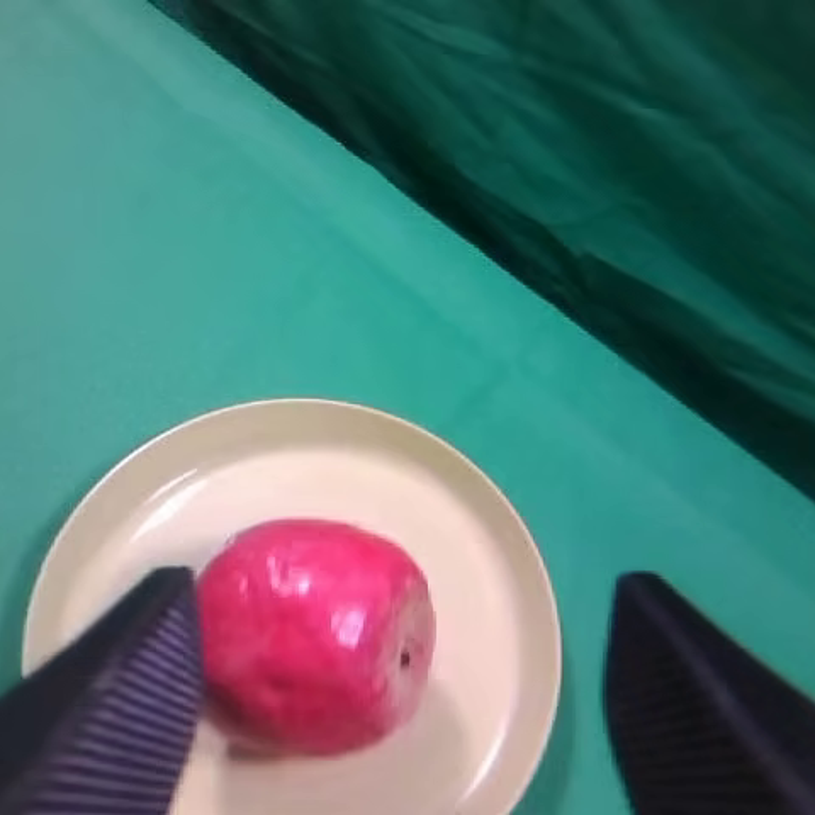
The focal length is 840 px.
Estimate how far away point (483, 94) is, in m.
0.42
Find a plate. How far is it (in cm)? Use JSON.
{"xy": [243, 466], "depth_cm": 34.7}
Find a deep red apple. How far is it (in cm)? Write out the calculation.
Location: (316, 607)
Endpoints: (307, 521), (329, 752)
Apparent size = sqrt((329 - 307)^2 + (752 - 521)^2) = 232 px
Physical size ≈ 6.9 cm
Depth = focal length * physical size / apparent size = 840 * 6.9 / 232 = 25.0 cm
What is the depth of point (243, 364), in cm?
37.9
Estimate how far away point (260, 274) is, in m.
0.41
